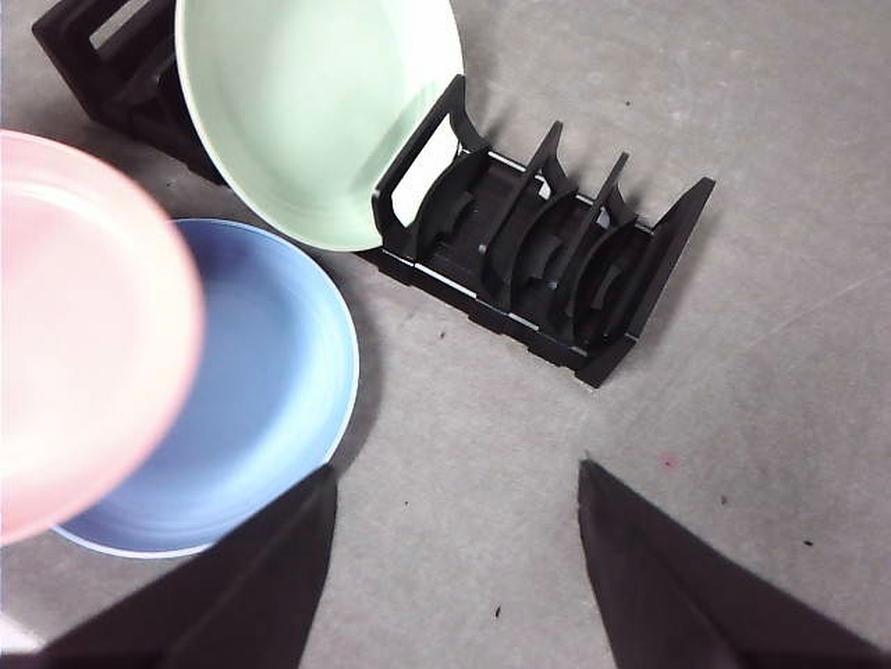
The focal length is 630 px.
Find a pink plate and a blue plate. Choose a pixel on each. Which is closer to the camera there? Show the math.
Pink plate: at (103, 307), depth ~ 32.8 cm
Blue plate: at (265, 418), depth ~ 36.9 cm
Compare the depths: 32.8 < 36.9
Answer: pink plate
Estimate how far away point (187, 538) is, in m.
0.33
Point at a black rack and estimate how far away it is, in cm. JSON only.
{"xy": [561, 271], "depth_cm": 33.7}
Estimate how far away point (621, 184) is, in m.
0.45
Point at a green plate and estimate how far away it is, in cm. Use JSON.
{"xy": [308, 94], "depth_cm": 37.6}
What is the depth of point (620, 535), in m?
0.10
